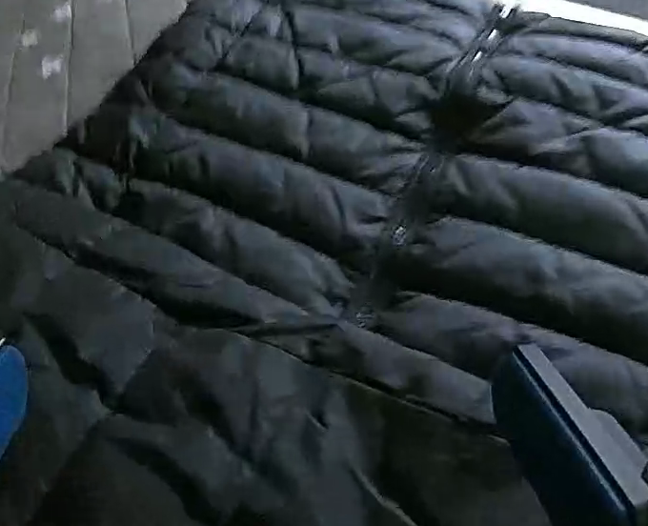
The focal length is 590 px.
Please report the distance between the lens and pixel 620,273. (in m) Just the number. 0.237
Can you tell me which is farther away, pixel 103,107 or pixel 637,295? pixel 103,107
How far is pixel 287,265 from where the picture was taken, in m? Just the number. 0.252
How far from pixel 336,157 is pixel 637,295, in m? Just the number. 0.158
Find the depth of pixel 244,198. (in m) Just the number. 0.270
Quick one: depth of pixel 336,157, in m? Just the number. 0.286
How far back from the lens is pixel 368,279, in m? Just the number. 0.261
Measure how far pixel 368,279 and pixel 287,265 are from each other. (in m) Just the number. 0.037
